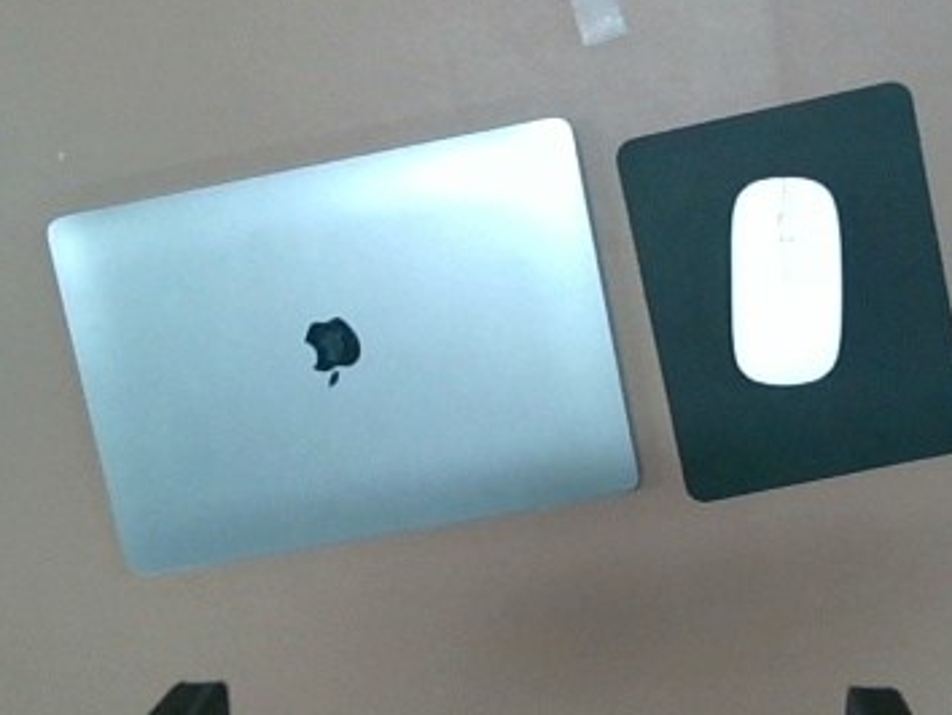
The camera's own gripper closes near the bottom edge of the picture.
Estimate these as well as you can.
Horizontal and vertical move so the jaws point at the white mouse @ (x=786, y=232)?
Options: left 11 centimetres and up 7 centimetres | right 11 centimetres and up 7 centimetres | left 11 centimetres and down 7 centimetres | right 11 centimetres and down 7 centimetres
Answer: right 11 centimetres and up 7 centimetres
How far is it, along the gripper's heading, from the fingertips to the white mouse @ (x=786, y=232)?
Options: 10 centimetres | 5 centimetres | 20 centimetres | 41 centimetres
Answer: 41 centimetres
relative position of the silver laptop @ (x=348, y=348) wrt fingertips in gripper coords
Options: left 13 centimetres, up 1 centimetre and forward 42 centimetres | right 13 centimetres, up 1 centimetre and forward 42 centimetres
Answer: left 13 centimetres, up 1 centimetre and forward 42 centimetres
